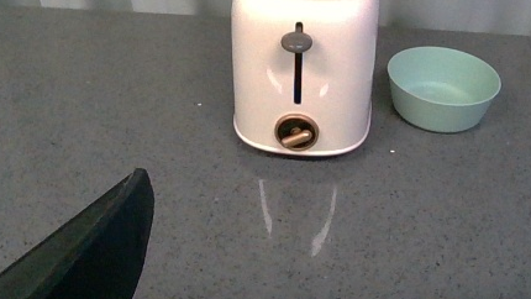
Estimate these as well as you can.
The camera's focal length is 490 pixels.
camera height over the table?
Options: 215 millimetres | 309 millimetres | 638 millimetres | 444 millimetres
309 millimetres
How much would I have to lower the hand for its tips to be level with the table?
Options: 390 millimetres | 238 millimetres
238 millimetres
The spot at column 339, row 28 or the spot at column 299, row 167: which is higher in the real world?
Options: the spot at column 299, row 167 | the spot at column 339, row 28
the spot at column 339, row 28
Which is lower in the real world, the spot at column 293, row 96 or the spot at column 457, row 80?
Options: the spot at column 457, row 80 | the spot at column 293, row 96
the spot at column 457, row 80
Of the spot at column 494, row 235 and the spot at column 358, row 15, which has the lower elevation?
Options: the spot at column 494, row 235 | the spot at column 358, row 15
the spot at column 494, row 235
